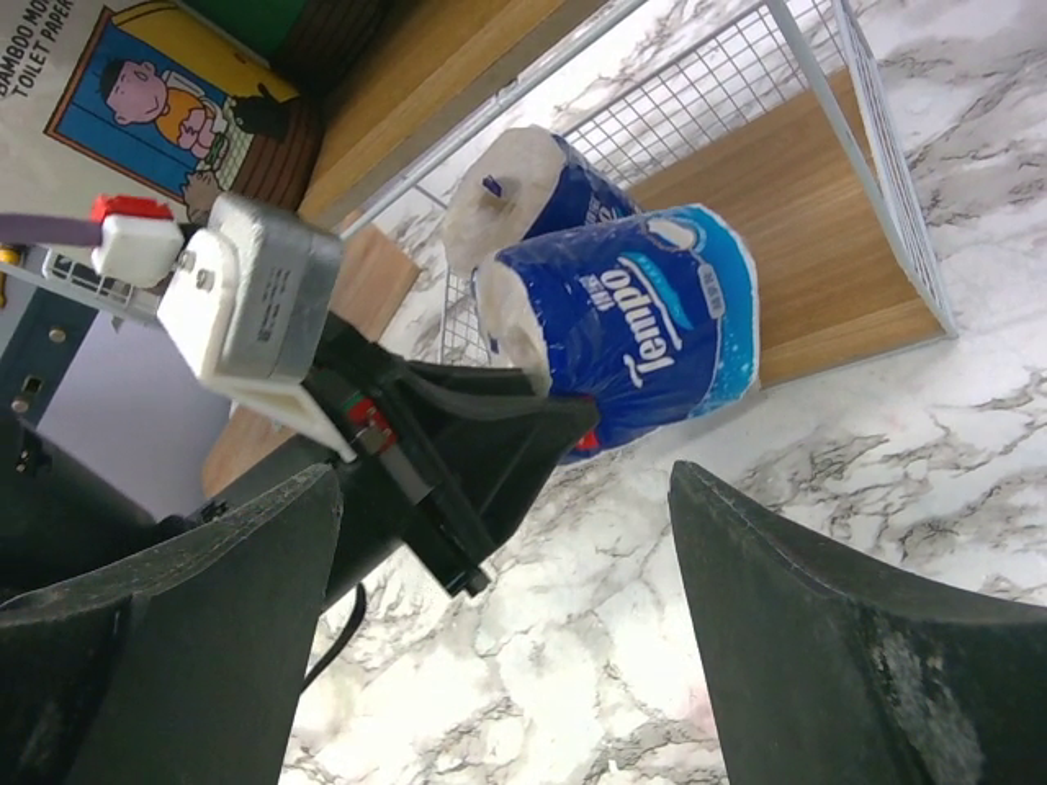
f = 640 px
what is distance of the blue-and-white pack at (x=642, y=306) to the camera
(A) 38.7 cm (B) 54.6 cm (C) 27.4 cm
(C) 27.4 cm
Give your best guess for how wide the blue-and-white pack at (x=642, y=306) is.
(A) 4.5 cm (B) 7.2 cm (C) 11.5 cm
(C) 11.5 cm
